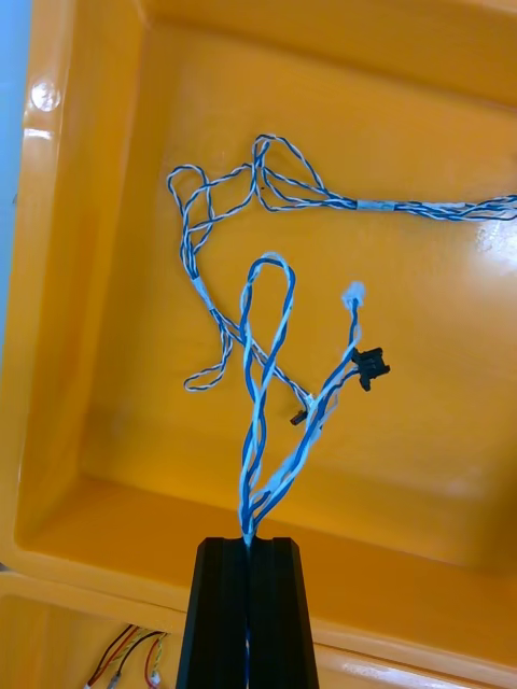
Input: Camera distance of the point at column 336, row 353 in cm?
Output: 24.8 centimeters.
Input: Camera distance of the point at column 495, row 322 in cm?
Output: 24.0 centimeters.
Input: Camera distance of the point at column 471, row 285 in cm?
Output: 23.5 centimeters.
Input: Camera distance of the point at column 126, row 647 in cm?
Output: 30.9 centimeters.
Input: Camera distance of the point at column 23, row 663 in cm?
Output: 30.5 centimeters.
